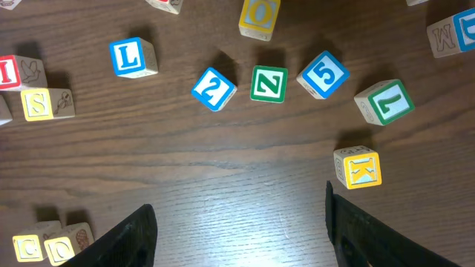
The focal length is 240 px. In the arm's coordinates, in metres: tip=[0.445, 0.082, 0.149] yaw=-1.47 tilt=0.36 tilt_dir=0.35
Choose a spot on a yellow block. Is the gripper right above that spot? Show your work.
Yellow block: at (35, 96)
Where the gripper would land: (249, 154)
Offset right in the image ≈ -0.207 m
Offset up in the image ≈ 0.057 m
Image right, in the arm's axes = (cos(yaw), sin(yaw)) = (cos(-1.47), sin(-1.47)) = (0.101, -0.995)
Image up, in the arm's axes = (-sin(yaw), cos(yaw)) = (0.995, 0.101)
Move = offset right * image right + offset up * image up = -0.207 * (0.101, -0.995) + 0.057 * (0.995, 0.101) = (0.036, 0.212) m
Goal = tip + move = (0.445, 0.082) + (0.036, 0.212) = (0.481, 0.294) m
Length of the move = sqrt(0.036^2 + 0.212^2) = 0.215 m
Lined up (within 0.02 m)? 0.215 >= 0.02, so no
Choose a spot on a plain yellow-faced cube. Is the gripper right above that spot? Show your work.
Plain yellow-faced cube: at (28, 240)
Where the gripper would land: (249, 154)
Offset right in the image ≈ -0.233 m
Offset up in the image ≈ -0.094 m
Image right, in the arm's axes = (cos(yaw), sin(yaw)) = (cos(-1.47), sin(-1.47)) = (0.101, -0.995)
Image up, in the arm's axes = (-sin(yaw), cos(yaw)) = (0.995, 0.101)
Move = offset right * image right + offset up * image up = -0.233 * (0.101, -0.995) + (-0.094) * (0.995, 0.101) = (-0.117, 0.222) m
Goal = tip + move = (0.445, 0.082) + (-0.117, 0.222) = (0.328, 0.304) m
Length of the move = sqrt((-0.117)^2 + 0.222^2) = 0.251 m
Lined up (within 0.02 m)? 0.251 >= 0.02, so no
